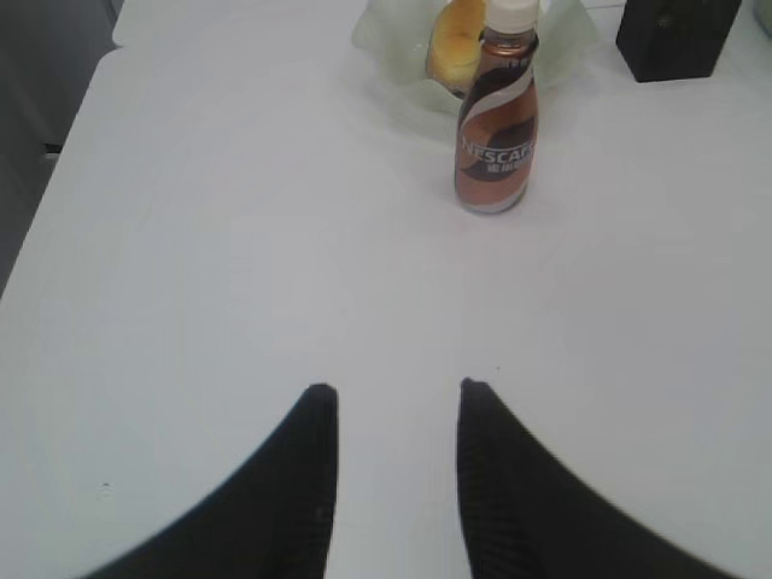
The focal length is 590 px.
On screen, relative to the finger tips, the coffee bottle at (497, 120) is higher.
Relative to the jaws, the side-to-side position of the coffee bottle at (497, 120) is 2.8in to the right.
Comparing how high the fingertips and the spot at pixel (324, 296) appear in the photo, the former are lower.
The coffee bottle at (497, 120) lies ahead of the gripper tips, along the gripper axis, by 12.3in.
